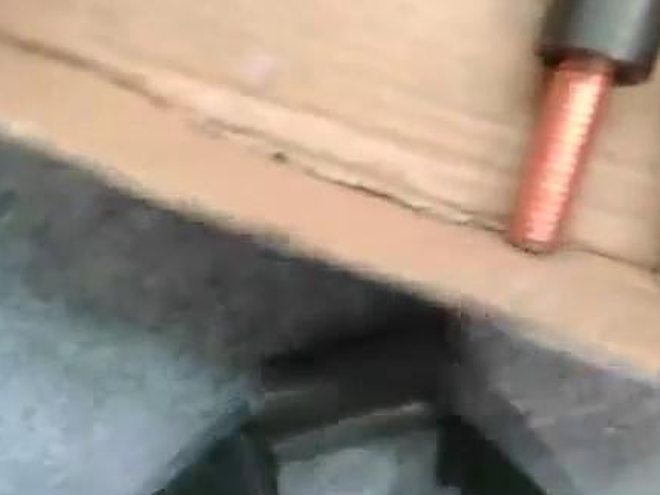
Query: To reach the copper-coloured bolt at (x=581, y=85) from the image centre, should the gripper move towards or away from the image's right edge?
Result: towards
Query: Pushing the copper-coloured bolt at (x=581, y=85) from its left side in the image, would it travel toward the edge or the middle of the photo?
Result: the edge
